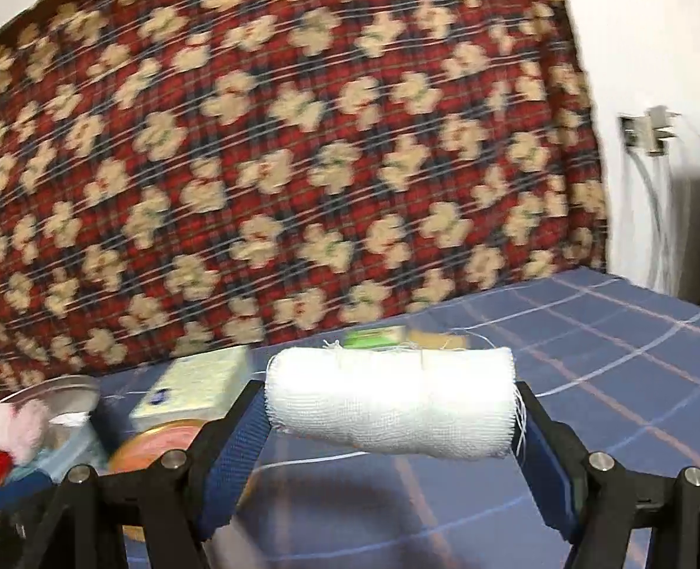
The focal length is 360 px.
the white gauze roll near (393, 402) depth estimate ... 10.0 cm.
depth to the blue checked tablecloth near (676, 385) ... 21.1 cm.
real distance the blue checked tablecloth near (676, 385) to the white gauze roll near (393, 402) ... 29.9 cm.
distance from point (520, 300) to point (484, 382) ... 46.1 cm.
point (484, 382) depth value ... 9.5 cm.
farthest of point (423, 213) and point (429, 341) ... Point (423, 213).
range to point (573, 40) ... 45.0 cm.
